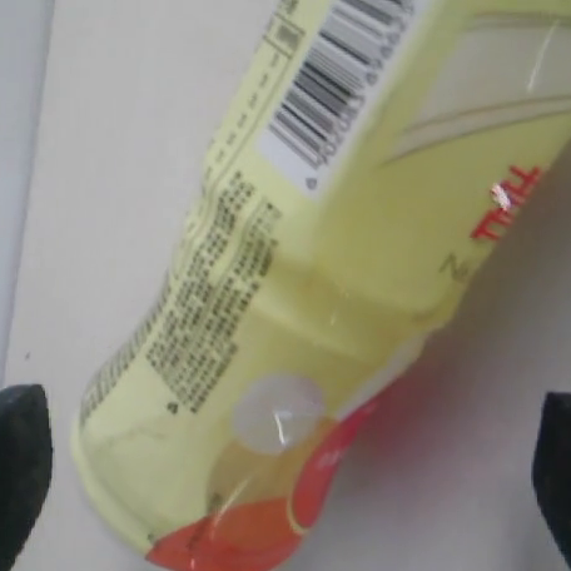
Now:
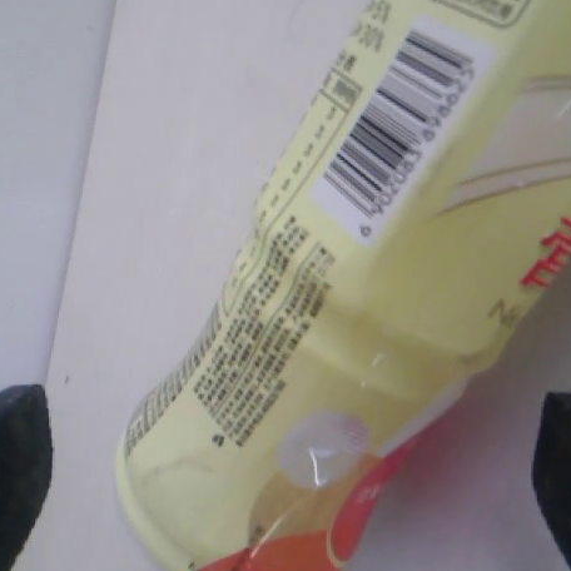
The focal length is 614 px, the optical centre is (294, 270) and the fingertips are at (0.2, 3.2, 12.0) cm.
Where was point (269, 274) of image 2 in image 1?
[217, 233]
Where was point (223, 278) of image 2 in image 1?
[173, 242]
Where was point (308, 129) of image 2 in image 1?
[252, 79]
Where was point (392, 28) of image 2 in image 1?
out of view
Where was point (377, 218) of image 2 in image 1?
[323, 169]
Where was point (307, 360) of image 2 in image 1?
[258, 321]
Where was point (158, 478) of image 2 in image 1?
[113, 449]
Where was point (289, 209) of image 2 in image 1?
[235, 164]
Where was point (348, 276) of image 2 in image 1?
[295, 231]
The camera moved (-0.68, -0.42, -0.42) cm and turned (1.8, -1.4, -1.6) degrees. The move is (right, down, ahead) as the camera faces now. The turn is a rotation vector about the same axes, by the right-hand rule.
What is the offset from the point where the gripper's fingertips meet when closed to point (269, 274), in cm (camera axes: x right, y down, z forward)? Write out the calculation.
Match in image 1: (217, 233)
Lens distortion: small
Without the rotation = (217, 233) rotated by (-1.8, 1.4, 1.6) degrees = (233, 250)
Disparity in x = 233 − 269 = -36 px
Pixels from centre = 233 − 294 = -61 px
Depth = (focal length × move right − pixels from centre × move ahead) / disparity = (614 × (-0.68) − (-61) × (-0.42)) / (-36) = (-417.52 − 25.62) / (-36) = -443.14 / (-36) = 12.3 cm
Right of the camera = (x − centre x) × depth / focal length = (269 − 294) × 12.3 / 614 = -0.5 cm
Down from the camera = (y − centre y) × depth / focal length = (274 − 270) × 12.3 / 614 = 0.1 cm
Offset = (right, down, depth) − fingertips = (-0.5, 0.1, 12.3) − (0.2, 3.2, 12.0) = (-0.7, -3.1, 0.3) cm
Between the fingers? no
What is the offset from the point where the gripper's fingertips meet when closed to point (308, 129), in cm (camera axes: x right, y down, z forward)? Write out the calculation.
Match in image 1: (252, 79)
Lens distortion: small
Without the rotation = (252, 79) rotated by (-1.8, 1.4, 1.6) degrees = (272, 99)
Disparity in x = 272 − 308 = -36 px
Pixels from centre = 272 − 294 = -22 px
Depth = (focal length × move right − pixels from centre × move ahead) / disparity = (614 × (-0.68) − (-22) × (-0.42)) / (-36) = (-417.52 − 9.24) / (-36) = -426.76 / (-36) = 11.9 cm
Right of the camera = (x − centre x) × depth / focal length = (308 − 294) × 11.9 / 614 = 0.3 cm
Down from the camera = (y − centre y) × depth / focal length = (129 − 270) × 11.9 / 614 = -2.7 cm
Offset = (right, down, depth) − fingertips = (0.3, -2.7, 11.9) − (0.2, 3.2, 12.0) = (0.1, -5.9, -0.1) cm
Between the fingers? no
